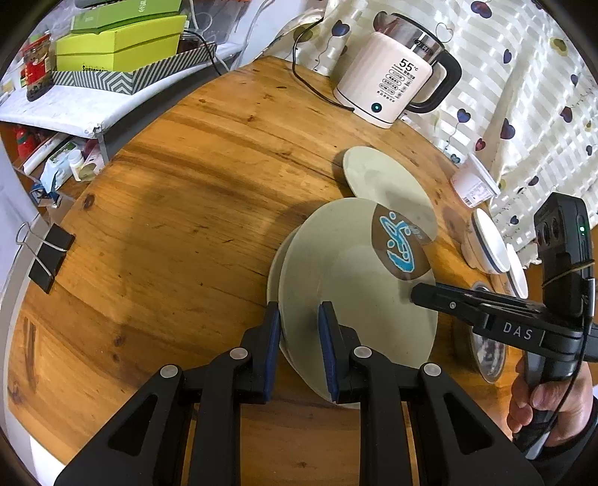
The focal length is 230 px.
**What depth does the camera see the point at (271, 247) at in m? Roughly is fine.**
0.18m.

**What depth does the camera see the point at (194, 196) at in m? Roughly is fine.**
0.17m.

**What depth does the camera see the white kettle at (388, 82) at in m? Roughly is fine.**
0.31m.

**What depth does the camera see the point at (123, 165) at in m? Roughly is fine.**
0.15m.

